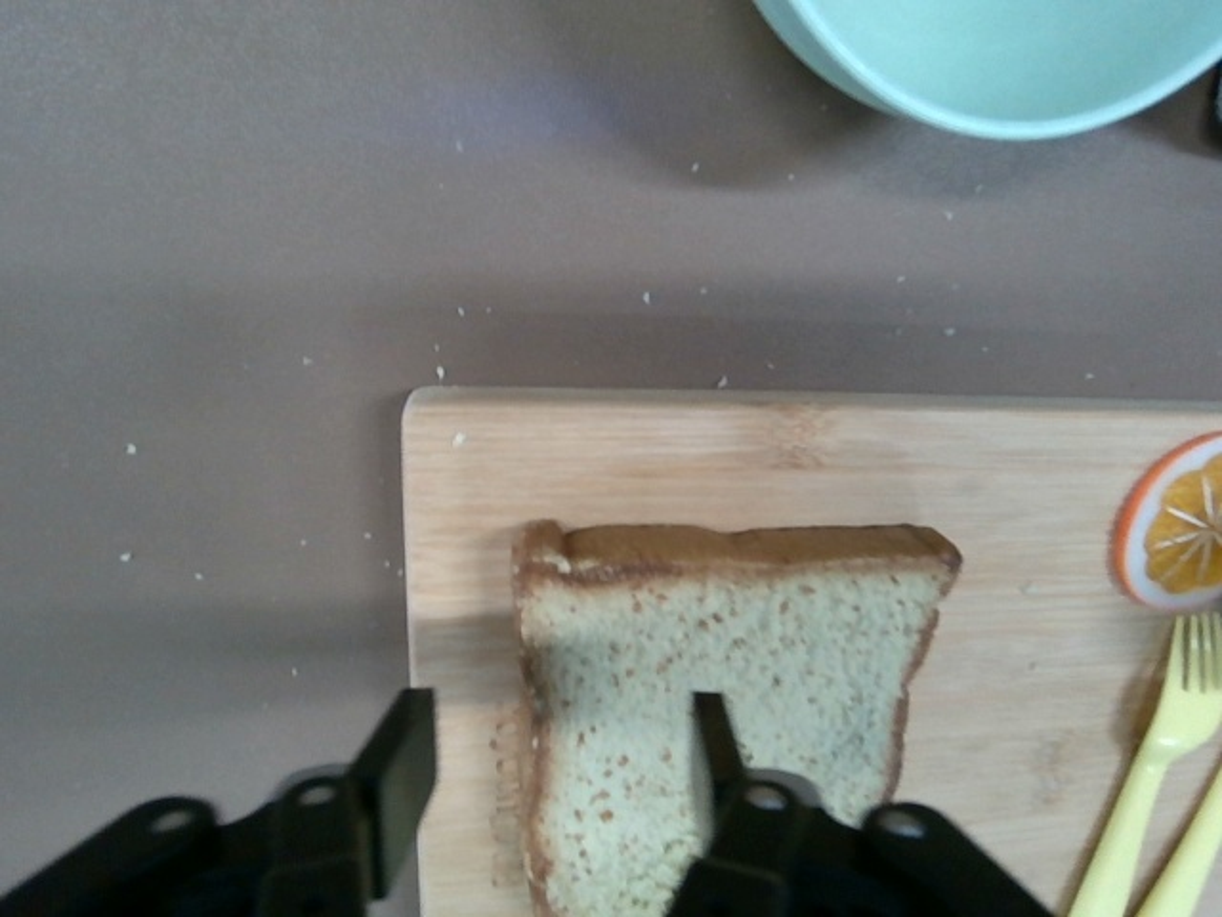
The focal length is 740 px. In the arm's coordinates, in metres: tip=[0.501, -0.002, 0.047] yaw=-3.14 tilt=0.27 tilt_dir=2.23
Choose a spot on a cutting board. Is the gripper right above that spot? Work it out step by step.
Cutting board: pixel (1037, 682)
Going straight down, the gripper lands at: (566, 727)
Error right in the image ≈ 0.154 m
Error up in the image ≈ -0.033 m (measured parallel to the ground, though from here the point appears above the landing spot)
Image right, in the arm's axes = (cos(yaw), sin(yaw)) = (cos(-3.14), sin(-3.14)) = (-1.000, -0.002)
Image up, in the arm's axes = (-sin(yaw), cos(yaw)) = (0.002, -1.000)
Move = error right × image right + error up × image up = 0.154 × (-1.000, -0.002) + (-0.033) × (0.002, -1.000) = (-0.154, 0.033) m
Target = tip + move = (0.501, -0.002) + (-0.154, 0.033) = (0.347, 0.031) m
Length of the move = √((-0.154)² + 0.033²) = 0.157 m
Lined up (within 0.02 m)? 0.157 ≥ 0.02, so no
